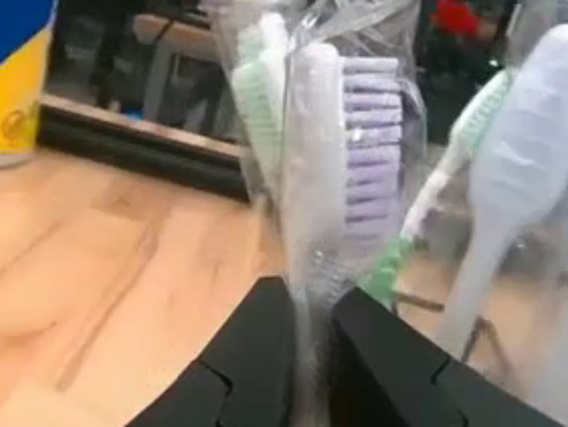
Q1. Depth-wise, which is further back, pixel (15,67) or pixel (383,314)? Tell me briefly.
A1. Pixel (15,67) is deeper.

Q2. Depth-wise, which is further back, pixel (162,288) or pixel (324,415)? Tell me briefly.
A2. Pixel (162,288) is deeper.

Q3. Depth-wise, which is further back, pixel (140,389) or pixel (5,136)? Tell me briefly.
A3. Pixel (5,136) is deeper.

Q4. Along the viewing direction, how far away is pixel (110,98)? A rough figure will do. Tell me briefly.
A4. 99 inches.

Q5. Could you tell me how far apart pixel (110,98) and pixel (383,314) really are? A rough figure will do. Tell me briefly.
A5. 101 inches

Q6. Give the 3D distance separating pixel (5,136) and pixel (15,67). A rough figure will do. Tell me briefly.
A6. It's about 2 inches.

